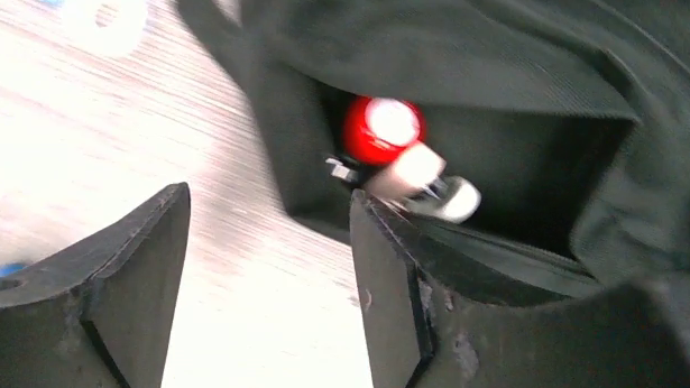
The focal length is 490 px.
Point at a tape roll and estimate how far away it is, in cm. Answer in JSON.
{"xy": [110, 39], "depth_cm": 30.8}
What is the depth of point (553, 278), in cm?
19.6
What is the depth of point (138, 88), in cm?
30.8
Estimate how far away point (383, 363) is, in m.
0.104
